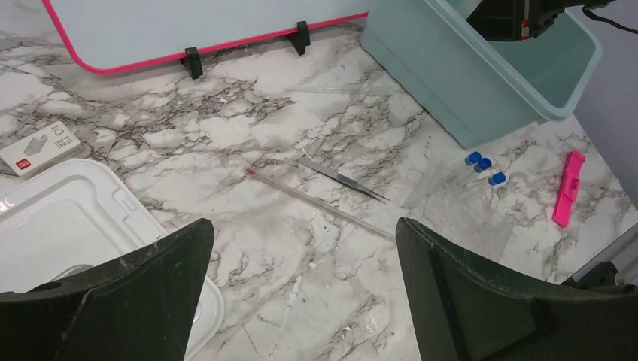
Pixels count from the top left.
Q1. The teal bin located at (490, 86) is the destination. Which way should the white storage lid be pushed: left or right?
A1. Right

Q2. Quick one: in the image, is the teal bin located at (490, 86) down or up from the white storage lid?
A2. Up

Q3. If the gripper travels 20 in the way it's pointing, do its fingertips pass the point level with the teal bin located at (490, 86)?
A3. Yep

